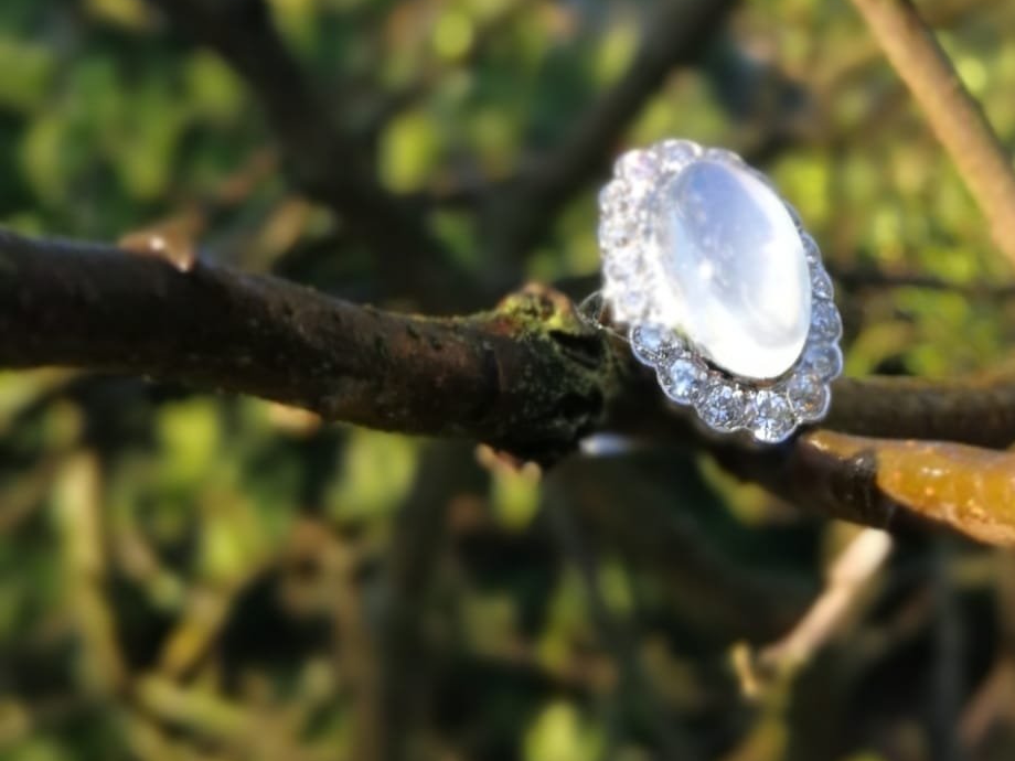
How far off is the diamond halo from whoever took this picture, in cm? Just the number.
=> 16.4
If you measured straight from the diamond halo at pixel 672,318 to the spot at pixel 1011,502 with a ruler, what would you get, in cm? Just the number.
=> 2.5
Let me check the distance from the ring at pixel 718,290 to the moonstone at pixel 734,269. [cm] Just the number.
=> 0.3
Depth of the ring at pixel 718,290 from the viewer, in cm? Just the number.
=> 16.7
